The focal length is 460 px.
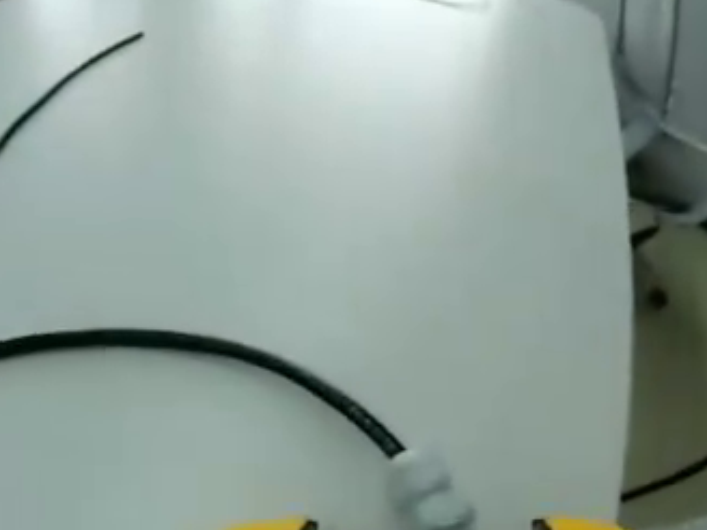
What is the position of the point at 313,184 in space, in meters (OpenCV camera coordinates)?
(-0.022, -0.044, 0.247)

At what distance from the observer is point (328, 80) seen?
351 millimetres

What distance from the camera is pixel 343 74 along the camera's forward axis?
0.365 m

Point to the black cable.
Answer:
[117, 339]

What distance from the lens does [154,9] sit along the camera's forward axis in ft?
1.581

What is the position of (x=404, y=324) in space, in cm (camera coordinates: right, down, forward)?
(2.1, 2.5, 18.8)

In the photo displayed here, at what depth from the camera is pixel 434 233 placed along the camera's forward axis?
0.761ft

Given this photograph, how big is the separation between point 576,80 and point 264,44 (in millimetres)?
377

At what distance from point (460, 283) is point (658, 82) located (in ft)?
3.265

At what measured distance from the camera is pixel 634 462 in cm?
101.9

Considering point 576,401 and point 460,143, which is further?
point 460,143

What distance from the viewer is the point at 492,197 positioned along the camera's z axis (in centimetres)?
26.5

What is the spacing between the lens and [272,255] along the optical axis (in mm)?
206

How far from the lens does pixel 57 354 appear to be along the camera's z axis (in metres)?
0.154

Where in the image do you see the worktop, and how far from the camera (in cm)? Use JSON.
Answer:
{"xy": [376, 143], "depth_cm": 28.8}

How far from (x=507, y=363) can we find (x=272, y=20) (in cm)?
45.4

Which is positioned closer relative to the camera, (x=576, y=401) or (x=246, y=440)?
(x=246, y=440)

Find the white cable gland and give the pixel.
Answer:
[427,498]

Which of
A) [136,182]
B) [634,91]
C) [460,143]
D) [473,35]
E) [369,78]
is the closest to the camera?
[136,182]

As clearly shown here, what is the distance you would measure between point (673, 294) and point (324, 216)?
1858 millimetres
